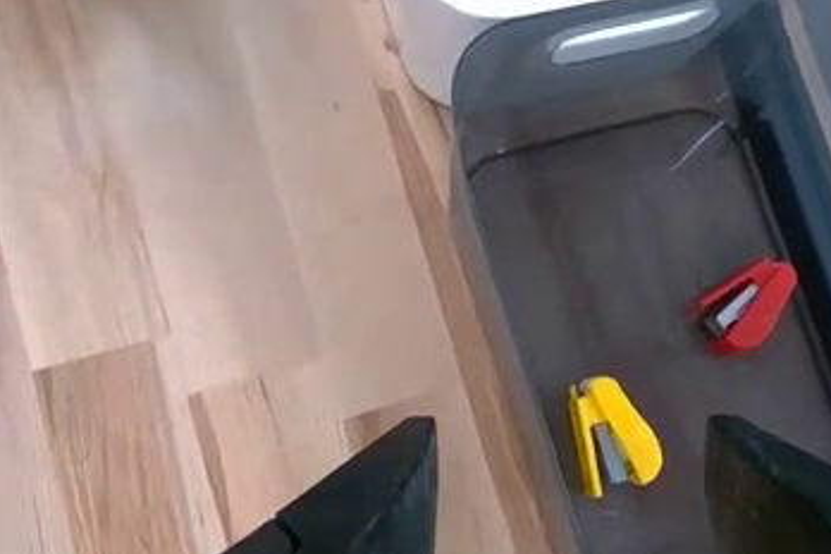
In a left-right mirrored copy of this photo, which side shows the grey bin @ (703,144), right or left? Left.
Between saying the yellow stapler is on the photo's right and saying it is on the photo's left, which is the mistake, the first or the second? The second.
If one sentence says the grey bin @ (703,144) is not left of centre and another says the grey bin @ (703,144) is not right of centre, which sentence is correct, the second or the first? The first.
